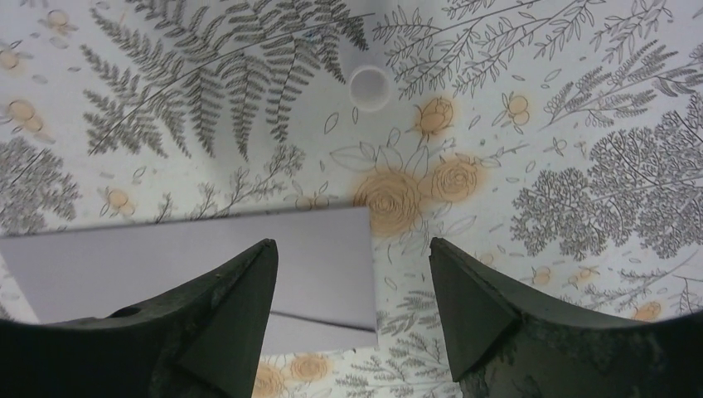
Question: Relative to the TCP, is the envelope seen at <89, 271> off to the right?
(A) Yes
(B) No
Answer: (B)

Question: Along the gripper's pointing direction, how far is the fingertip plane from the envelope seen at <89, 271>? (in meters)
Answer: 0.026m

